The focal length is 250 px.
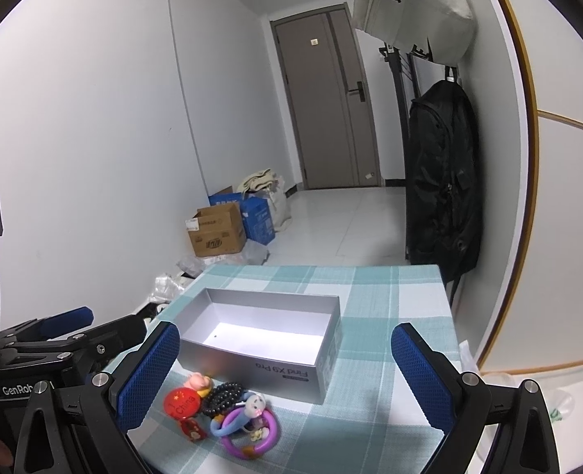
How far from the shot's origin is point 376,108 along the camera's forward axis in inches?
82.97

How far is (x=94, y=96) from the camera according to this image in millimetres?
720

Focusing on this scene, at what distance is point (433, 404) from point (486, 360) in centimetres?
54.3

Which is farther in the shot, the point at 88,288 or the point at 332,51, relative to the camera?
the point at 332,51

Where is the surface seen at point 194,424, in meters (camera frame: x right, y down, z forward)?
(-0.089, 0.171, 0.173)

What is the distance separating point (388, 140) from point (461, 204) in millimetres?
2079

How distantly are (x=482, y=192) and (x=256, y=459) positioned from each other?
576 millimetres

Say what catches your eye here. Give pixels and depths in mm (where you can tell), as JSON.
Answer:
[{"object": "black bead bracelet", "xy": [222, 397]}, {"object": "small red charm", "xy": [191, 429], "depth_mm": 170}, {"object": "open silver box", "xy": [263, 362], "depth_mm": 194}, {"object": "red round China badge", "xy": [180, 402], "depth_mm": 200}]

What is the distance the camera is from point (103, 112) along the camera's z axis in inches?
30.79

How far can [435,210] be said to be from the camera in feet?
1.483

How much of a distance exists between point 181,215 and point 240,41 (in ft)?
5.408

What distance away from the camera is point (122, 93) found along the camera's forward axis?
2.793ft

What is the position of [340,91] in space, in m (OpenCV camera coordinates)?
(0.484, -1.439, 2.163)

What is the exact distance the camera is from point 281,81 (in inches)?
89.88

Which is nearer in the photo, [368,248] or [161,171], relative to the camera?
[161,171]

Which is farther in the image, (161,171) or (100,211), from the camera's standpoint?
(161,171)

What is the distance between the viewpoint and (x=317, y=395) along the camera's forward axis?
0.632ft

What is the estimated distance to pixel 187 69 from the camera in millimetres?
1216
